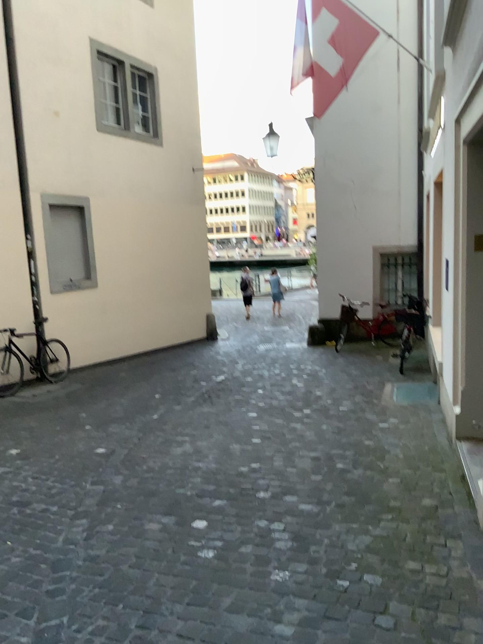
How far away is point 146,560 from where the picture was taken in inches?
106

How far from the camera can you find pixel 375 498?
327 cm

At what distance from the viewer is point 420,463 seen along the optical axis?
3814mm

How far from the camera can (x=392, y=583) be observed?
92.1 inches

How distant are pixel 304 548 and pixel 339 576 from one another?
0.97ft

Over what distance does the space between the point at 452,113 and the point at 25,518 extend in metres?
4.02

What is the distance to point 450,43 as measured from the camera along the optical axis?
363 centimetres

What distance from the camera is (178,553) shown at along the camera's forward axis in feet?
8.96

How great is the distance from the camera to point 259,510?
3.17m

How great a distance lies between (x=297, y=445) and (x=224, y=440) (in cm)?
65

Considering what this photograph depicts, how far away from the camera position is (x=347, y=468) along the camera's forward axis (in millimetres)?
3801

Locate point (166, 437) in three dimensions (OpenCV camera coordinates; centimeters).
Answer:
(-66, 109, 475)

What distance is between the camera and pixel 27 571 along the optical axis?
2.70m

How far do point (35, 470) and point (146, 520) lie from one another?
1426mm

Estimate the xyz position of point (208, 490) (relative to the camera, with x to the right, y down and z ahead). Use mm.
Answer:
(-209, 1161, 3531)

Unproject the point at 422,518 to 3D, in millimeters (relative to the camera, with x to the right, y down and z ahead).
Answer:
(1011, 1129, 2965)
